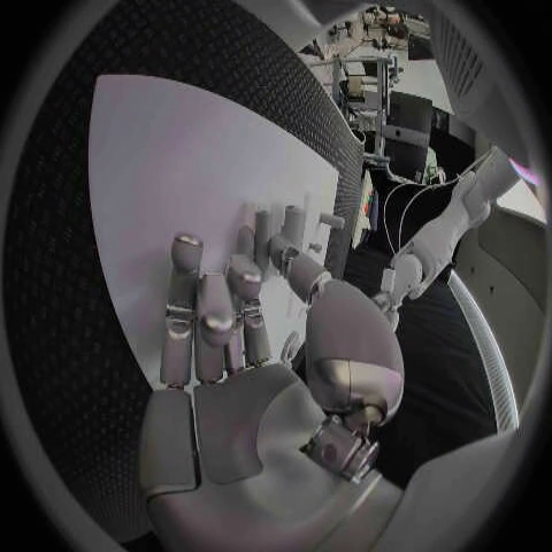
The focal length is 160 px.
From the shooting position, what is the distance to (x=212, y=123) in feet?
0.275

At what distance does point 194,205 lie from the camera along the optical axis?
9.5 cm

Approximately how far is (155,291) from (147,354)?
0.043m

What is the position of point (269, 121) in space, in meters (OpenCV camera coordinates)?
(-0.002, -0.120, 0.122)

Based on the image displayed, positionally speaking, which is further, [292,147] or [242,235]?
[292,147]

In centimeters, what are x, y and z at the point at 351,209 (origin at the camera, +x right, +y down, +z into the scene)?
(29.2, -19.2, 50.3)

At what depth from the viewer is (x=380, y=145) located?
0.789 m

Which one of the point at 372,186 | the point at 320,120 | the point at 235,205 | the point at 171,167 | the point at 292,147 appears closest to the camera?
the point at 171,167

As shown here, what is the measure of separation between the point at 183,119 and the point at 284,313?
0.245 metres

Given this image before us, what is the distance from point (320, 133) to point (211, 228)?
0.220 meters

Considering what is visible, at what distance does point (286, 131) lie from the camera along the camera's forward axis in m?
0.145

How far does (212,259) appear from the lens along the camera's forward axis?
11.9cm

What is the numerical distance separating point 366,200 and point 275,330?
1476 mm

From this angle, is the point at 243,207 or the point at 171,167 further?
the point at 243,207

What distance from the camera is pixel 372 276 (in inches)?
62.52

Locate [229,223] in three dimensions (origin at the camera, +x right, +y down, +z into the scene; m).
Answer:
(-0.035, -0.034, 0.123)

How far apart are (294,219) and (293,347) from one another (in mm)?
237

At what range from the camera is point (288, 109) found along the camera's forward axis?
13.5 centimetres

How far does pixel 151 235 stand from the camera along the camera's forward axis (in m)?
0.077

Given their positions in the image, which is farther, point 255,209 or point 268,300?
point 268,300

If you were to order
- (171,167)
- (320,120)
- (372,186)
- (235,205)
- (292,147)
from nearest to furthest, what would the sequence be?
(171,167) → (235,205) → (292,147) → (320,120) → (372,186)

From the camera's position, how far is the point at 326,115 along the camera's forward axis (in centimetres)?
20.4

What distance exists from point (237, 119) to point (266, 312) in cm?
18.0
